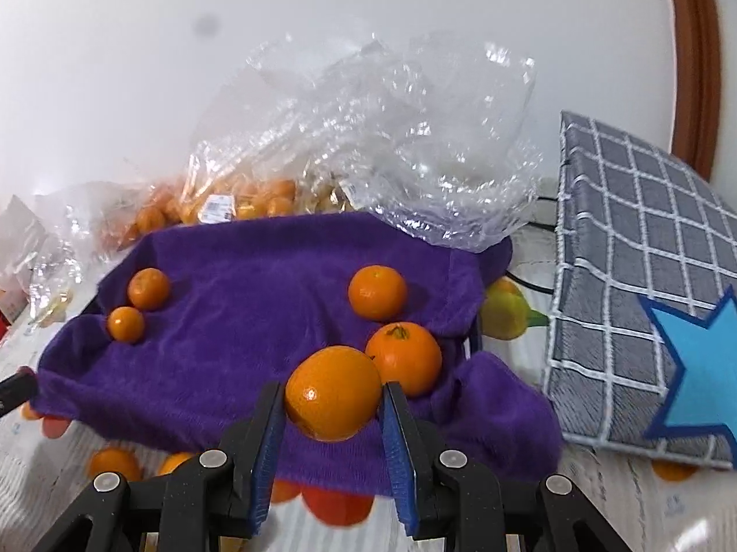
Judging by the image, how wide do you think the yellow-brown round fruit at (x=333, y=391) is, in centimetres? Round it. approximately 3 centimetres
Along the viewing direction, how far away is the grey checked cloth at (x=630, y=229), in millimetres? approximately 208 millimetres
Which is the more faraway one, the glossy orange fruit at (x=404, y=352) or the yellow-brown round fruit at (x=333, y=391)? the glossy orange fruit
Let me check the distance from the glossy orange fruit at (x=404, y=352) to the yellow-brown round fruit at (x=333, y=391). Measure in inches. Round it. approximately 3 inches
